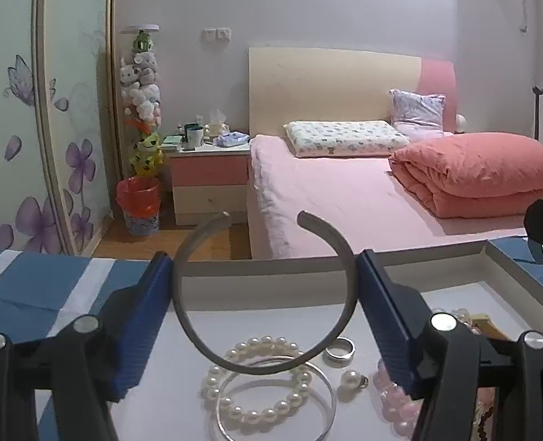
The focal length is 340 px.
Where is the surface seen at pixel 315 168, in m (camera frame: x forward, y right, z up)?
(1.564, 0.207, 0.242)

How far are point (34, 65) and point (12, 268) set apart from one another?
119.2 cm

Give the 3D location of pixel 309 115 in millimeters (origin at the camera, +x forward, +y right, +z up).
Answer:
(2042, 241, 657)

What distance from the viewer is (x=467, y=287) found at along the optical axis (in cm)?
28.3

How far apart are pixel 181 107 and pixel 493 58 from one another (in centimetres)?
244.4

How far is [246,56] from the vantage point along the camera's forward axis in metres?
1.920

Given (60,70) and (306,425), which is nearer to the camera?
(306,425)

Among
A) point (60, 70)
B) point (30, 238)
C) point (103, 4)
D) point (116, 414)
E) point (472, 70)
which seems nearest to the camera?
point (116, 414)

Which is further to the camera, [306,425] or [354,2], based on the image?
[354,2]

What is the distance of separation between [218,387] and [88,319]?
0.144m

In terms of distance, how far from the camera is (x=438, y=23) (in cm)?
191.4

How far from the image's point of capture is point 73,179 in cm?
144.8

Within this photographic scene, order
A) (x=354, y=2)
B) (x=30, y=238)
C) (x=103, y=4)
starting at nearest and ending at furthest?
(x=30, y=238) < (x=103, y=4) < (x=354, y=2)

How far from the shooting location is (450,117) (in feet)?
6.891

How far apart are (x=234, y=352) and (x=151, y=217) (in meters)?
1.728

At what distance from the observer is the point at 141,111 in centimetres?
178.4

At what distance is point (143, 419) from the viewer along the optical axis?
0.169 metres

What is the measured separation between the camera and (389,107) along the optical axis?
6.766ft

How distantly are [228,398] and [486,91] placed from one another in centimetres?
285.6

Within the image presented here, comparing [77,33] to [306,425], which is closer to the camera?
[306,425]

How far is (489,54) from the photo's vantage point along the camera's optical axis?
2033 millimetres

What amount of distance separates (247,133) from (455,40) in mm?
1714

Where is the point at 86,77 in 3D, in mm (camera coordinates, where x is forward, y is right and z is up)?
(1503, -1002, 737)
